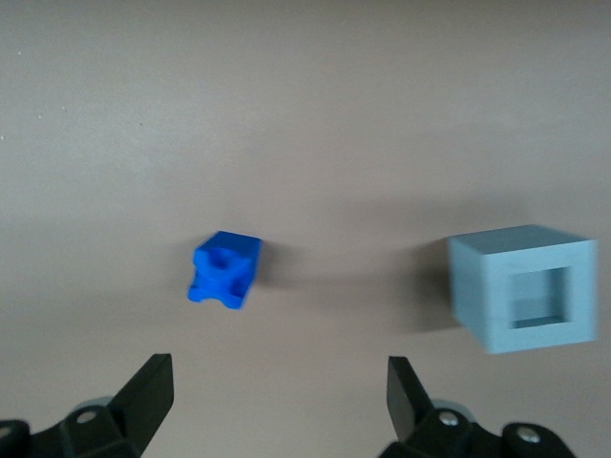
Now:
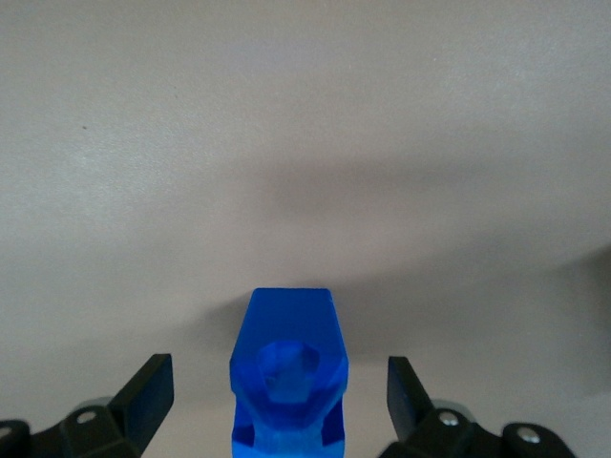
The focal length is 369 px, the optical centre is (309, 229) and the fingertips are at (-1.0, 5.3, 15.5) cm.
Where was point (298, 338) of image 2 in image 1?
[233, 249]
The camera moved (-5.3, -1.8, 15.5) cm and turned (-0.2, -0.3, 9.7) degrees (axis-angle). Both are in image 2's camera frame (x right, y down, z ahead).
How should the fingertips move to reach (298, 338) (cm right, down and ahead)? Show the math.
Same point in image 1: (233, 249)
Lens distortion: small
With the camera's turn undone = (233, 249) rotated by (0.2, 0.3, -9.7) degrees = (239, 260)
Disparity in y = 260 − 338 = -78 px
Pixels from centre = 260 − 229 = 31 px
Depth = (focal length × move down − pixels from centre × move ahead) / disparity = (369 × (-1.8) − 31 × 15.5) / (-78) = (-664.2 − 480.5) / (-78) = -1144.7 / (-78) = 14.7 cm
Right of the camera = (x − centre x) × depth / focal length = (298 − 309) × 14.7 / 369 = -0.4 cm
Down from the camera = (y − centre y) × depth / focal length = (338 − 229) × 14.7 / 369 = 4.3 cm
From the fingertips = (right, down, depth) − fingertips = (-0.4, 4.3, 14.7) − (-1.0, 5.3, 15.5) = (0.6, -1.0, -0.8) cm
Is that point where the fingertips would close? maybe
